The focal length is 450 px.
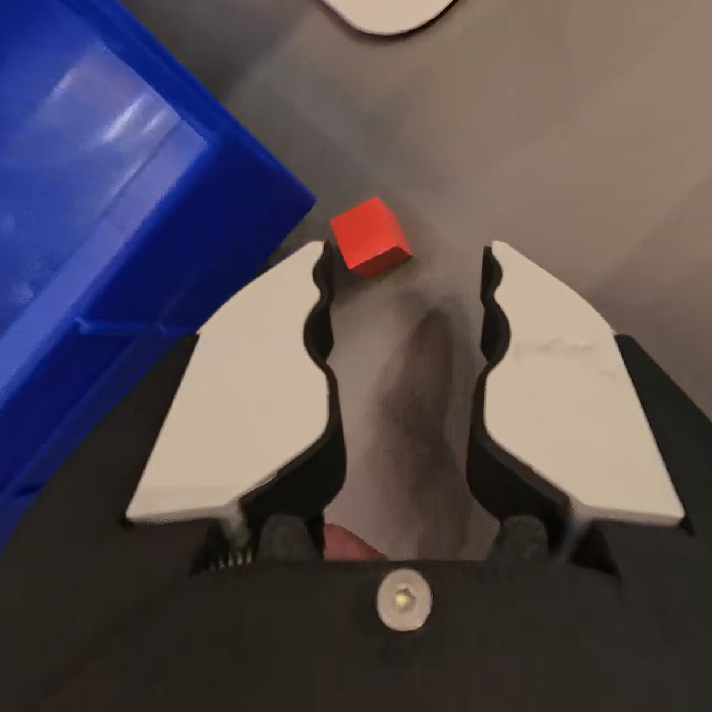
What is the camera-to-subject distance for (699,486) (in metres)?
0.06

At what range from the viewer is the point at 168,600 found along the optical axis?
5.7 centimetres

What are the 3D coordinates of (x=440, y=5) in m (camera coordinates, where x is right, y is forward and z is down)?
(0.034, 0.160, -0.142)

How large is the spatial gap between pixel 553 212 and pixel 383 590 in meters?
0.14

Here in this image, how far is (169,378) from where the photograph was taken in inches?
3.43

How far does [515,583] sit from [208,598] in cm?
3.3

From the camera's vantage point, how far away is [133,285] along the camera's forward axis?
13.0 centimetres

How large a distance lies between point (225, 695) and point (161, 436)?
0.126 ft

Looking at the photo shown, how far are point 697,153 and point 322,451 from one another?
0.16 m

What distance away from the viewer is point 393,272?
17.3cm

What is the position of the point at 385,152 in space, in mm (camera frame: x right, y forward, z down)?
(13, 173, -84)

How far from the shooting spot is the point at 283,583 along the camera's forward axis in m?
0.06

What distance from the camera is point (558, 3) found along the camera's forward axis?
146 mm

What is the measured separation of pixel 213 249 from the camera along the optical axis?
0.14 m

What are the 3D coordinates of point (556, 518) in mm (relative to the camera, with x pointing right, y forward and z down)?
(28, 65, 22)

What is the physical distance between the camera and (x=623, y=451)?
0.07 metres
